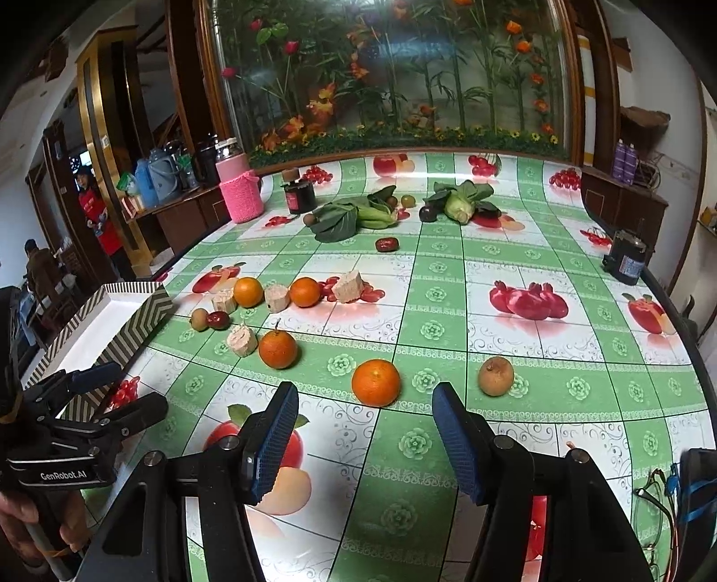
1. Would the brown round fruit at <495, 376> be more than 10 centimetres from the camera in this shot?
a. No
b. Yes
b
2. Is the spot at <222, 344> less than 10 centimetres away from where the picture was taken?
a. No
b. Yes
a
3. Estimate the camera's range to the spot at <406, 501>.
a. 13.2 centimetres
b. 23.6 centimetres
a
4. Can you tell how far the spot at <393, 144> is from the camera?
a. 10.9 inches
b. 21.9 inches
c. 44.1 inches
c
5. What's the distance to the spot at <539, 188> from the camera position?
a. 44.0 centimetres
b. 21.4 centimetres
a
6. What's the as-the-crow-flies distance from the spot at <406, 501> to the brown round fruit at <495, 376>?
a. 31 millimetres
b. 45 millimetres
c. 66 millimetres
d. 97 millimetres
d
